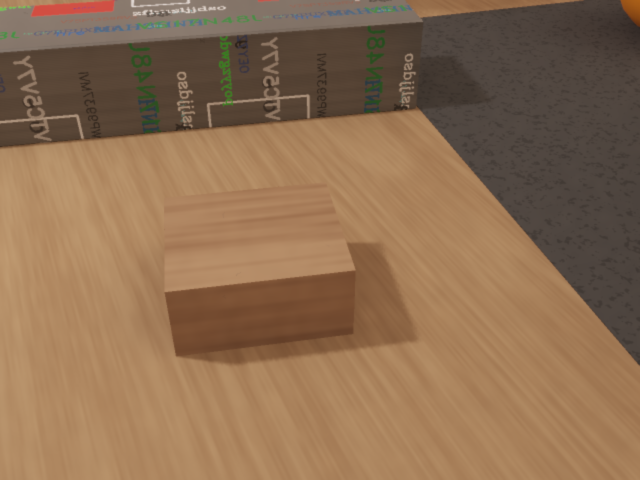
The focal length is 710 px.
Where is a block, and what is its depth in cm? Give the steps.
Position in the image: (256, 268)
Edges: (164, 277), (349, 254)
Size in the image = √((349 - 164)² + (277 - 254)²) = 186 px
Physical size ≈ 4.6 cm
Distance = focal length · physical size / size in the image = 710 · 4.6 / 186 = 17.6 cm
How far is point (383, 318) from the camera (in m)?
0.193
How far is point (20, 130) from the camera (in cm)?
26.4
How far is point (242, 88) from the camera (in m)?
0.271
